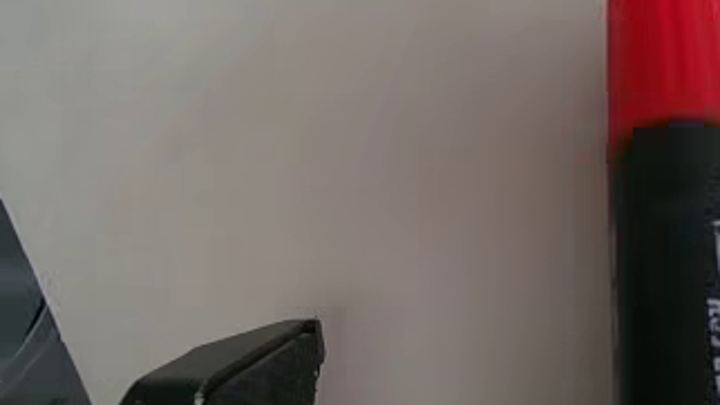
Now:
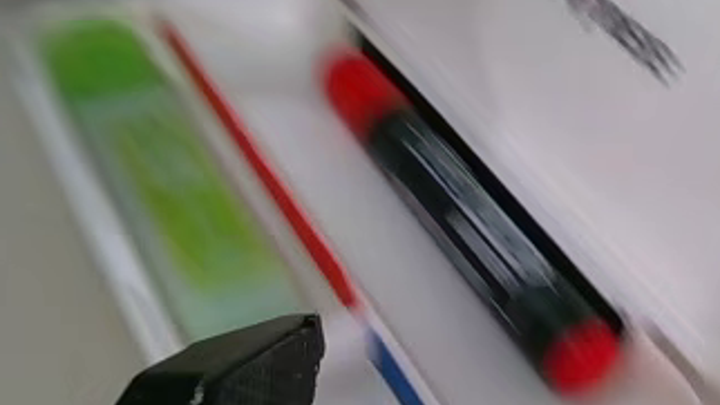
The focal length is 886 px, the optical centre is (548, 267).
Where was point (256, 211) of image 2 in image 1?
out of view
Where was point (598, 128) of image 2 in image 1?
out of view
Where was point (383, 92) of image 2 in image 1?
out of view
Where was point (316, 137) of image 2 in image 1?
out of view
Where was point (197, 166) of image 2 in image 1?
out of view
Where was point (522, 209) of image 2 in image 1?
out of view
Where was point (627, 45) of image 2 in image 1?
out of view
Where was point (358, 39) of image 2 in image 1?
out of view
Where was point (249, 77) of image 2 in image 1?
out of view
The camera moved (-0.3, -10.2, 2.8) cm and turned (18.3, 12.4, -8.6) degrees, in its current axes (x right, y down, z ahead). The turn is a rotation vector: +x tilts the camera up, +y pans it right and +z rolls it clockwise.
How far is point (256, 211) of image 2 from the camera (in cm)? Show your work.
In image 1: out of view, so can't triangulate
Depth by eye ≈ 21.6 cm
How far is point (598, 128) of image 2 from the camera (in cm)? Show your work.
In image 1: out of view, so can't triangulate
Depth by eye ≈ 21.5 cm
